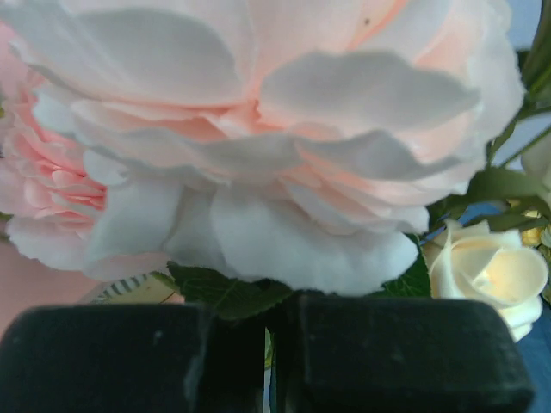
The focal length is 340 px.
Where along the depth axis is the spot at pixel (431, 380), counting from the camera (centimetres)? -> approximately 3.0 centimetres
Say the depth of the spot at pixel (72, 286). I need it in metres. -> approximately 0.258 metres
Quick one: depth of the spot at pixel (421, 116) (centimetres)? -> approximately 6.2 centimetres
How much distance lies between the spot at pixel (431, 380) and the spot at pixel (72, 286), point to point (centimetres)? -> approximately 28.8 centimetres
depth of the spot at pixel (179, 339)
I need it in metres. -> approximately 0.032 metres
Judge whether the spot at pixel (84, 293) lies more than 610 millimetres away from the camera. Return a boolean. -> false
